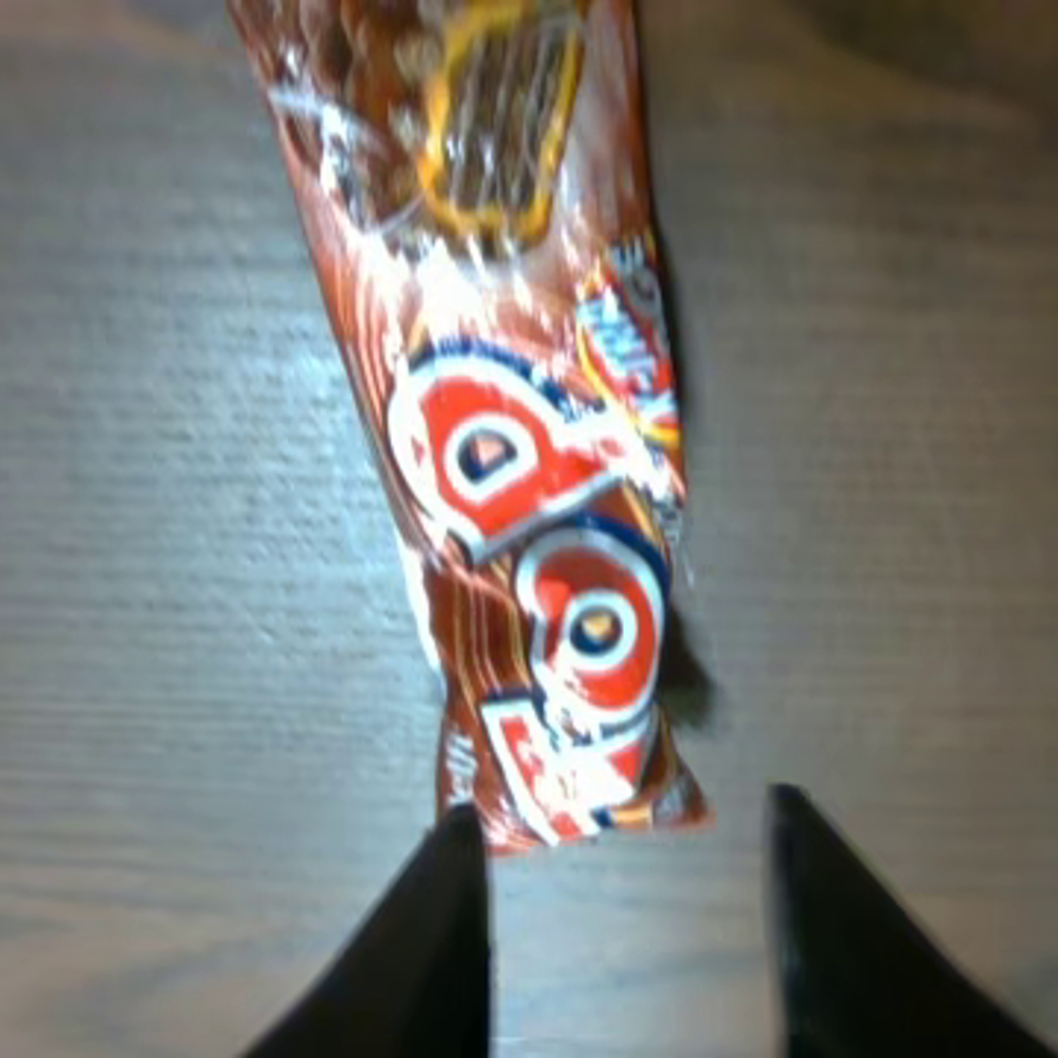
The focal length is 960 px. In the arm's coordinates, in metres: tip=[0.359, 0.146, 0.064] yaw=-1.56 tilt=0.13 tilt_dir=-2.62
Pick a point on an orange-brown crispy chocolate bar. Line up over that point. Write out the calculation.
Orange-brown crispy chocolate bar: pixel (456, 104)
Going straight down, the gripper lands at: (596, 630)
Offset right in the image ~ -0.014 m
Offset up in the image ~ 0.064 m
Image right, in the arm's axes = (cos(yaw), sin(yaw)) = (cos(-1.56), sin(-1.56)) = (0.011, -1.000)
Image up, in the arm's axes = (-sin(yaw), cos(yaw)) = (1.000, 0.011)
Move = offset right * image right + offset up * image up = -0.014 * (0.011, -1.000) + 0.064 * (1.000, 0.011) = (0.064, 0.015) m
New position = tip + move = (0.359, 0.146) + (0.064, 0.015) = (0.423, 0.161) m
Distance to move = sqrt(0.064**2 + 0.015**2) = 0.066 m
Lined up already (within 0.02 m)? 0.066 >= 0.02, so no
